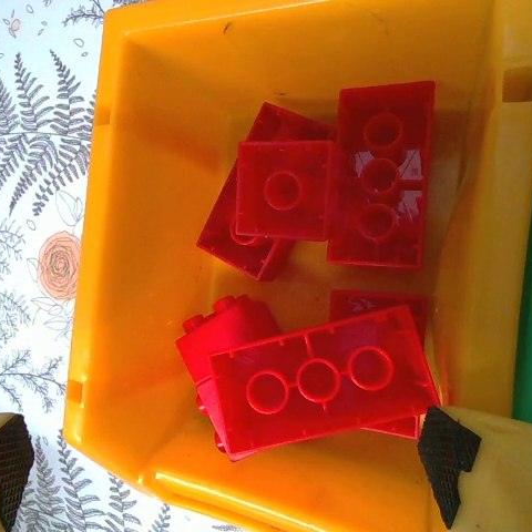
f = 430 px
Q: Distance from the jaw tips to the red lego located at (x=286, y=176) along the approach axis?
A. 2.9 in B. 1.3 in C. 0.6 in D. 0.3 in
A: A.
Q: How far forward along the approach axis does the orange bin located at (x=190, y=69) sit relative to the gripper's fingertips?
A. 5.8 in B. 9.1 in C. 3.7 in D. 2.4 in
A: C.
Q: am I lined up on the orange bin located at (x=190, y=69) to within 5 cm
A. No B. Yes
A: A.
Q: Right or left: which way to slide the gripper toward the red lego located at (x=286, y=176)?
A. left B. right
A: B.
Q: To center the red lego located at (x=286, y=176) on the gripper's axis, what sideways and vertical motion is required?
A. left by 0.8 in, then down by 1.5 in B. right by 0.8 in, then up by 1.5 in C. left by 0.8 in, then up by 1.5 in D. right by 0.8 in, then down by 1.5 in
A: B.
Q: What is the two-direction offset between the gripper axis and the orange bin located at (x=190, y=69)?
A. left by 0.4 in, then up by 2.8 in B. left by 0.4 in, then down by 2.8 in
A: A.
